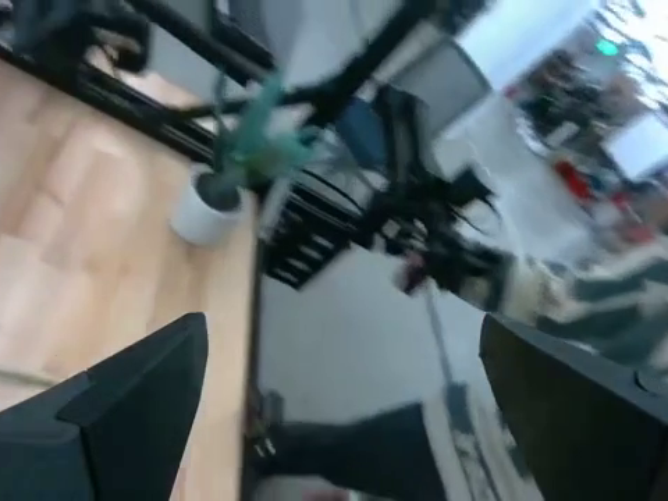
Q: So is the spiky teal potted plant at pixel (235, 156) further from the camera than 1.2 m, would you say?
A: no
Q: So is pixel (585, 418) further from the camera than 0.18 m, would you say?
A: no
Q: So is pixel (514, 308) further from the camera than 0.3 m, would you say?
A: yes
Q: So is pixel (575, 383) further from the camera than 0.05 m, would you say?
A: yes
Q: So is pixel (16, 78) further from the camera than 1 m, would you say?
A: no
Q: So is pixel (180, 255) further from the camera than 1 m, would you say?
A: no
